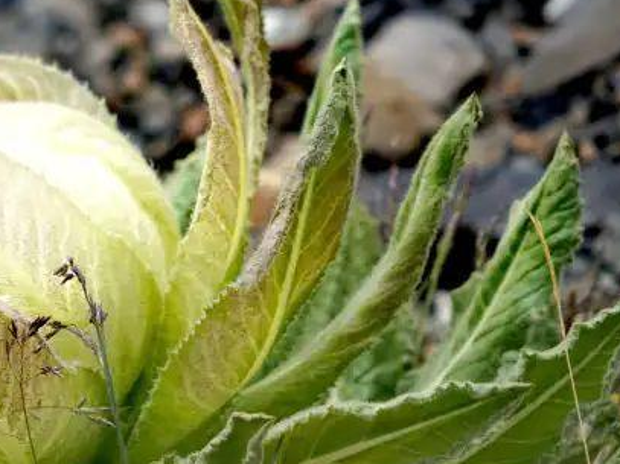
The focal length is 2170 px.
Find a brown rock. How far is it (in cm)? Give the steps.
Position in the image: (393, 114)
Edge pixels: (370, 63), (409, 152)
Apparent size = √((409 − 370)² + (152 − 63)²) = 97 px
Physical size ≈ 3.9 cm
Distance = focal length × physical size / apparent size = 2170 × 3.9 / 97 = 87.2 cm
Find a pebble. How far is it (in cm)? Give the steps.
Position in the image: (428, 55)
Edge pixels: (372, 40), (482, 70)
Apparent size = √((482 − 372)² + (70 − 40)²) = 114 px
Physical size ≈ 4.6 cm
Distance = focal length × physical size / apparent size = 2170 × 4.6 / 114 = 87.6 cm
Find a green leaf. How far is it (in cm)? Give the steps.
Position in the image: (378, 285)
Edge pixels: (281, 413), (479, 108)
Apparent size = √((479 − 281)² + (413 − 108)²) = 364 px
Physical size ≈ 9.0 cm
Distance = focal length × physical size / apparent size = 2170 × 9.0 / 364 = 53.7 cm
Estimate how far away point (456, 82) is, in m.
0.874
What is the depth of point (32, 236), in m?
0.517
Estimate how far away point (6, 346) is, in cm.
50.4
